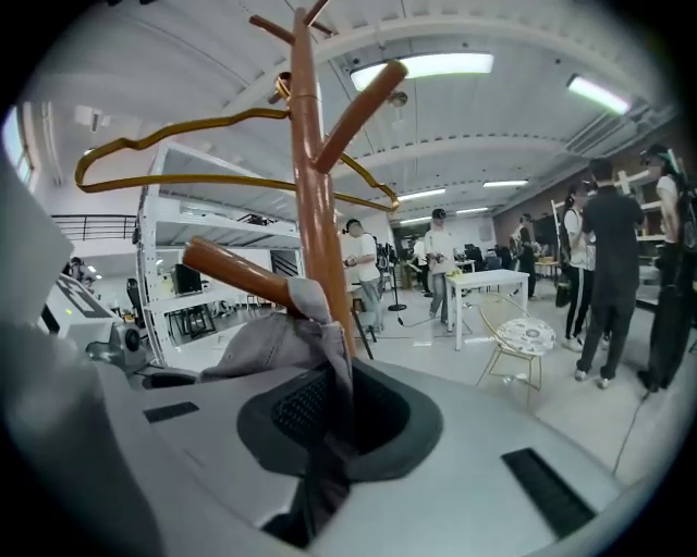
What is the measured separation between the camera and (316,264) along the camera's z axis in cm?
12.2

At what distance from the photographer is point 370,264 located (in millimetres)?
2101

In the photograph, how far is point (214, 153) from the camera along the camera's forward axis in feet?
5.489

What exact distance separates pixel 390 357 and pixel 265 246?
74.74 inches

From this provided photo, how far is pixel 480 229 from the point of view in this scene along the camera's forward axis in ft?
14.222

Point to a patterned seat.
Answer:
(524, 337)

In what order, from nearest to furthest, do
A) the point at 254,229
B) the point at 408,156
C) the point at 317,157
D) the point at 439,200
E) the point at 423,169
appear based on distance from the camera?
the point at 317,157 → the point at 254,229 → the point at 408,156 → the point at 423,169 → the point at 439,200

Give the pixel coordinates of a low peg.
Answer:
(235, 272)

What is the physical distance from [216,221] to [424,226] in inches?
200.03

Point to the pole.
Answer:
(315, 184)

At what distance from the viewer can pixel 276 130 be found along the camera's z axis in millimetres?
1592

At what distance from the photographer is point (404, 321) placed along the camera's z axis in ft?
8.578

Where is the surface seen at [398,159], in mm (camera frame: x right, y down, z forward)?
(824, -1969, 2379)

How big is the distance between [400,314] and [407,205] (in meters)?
3.369

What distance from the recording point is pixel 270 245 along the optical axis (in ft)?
5.903

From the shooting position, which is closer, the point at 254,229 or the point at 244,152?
the point at 254,229

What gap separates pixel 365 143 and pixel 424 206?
3095 mm

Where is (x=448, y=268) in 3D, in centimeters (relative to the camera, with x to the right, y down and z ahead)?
(136.1, -10.8, 206.7)

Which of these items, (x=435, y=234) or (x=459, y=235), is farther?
(x=459, y=235)

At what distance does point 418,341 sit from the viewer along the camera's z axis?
1902 mm
